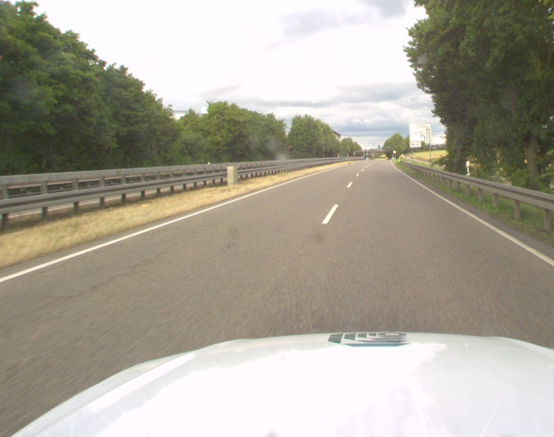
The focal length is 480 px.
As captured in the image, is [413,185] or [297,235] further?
[413,185]

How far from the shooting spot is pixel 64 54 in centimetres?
3038

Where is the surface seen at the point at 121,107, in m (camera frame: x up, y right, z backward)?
(8.41, -11.33, -37.87)

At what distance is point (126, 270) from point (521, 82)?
49.2 feet

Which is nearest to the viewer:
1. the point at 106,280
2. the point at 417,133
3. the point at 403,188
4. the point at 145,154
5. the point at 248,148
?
the point at 106,280

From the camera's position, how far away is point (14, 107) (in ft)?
92.8

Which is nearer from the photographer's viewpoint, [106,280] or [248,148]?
[106,280]

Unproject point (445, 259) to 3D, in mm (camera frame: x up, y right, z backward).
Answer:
(-592, 2444, -6672)

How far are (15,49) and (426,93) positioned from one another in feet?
81.4

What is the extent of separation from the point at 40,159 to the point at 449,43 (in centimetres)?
2761

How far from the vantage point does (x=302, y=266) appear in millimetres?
6856

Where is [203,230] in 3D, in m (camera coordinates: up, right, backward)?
(-0.19, -1.40, -10.38)

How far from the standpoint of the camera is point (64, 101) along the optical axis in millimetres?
31858

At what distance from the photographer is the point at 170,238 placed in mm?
9469

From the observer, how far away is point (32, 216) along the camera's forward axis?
1434cm

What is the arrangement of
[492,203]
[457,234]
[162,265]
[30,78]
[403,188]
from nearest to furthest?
[162,265] < [457,234] < [492,203] < [403,188] < [30,78]

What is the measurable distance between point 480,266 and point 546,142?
13668mm

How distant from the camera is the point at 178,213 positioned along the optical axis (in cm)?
1344

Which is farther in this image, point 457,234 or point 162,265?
point 457,234

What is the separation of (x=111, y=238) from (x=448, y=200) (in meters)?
9.90

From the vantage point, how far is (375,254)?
7226 mm

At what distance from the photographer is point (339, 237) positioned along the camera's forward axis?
888cm

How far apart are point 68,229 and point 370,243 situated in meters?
6.73
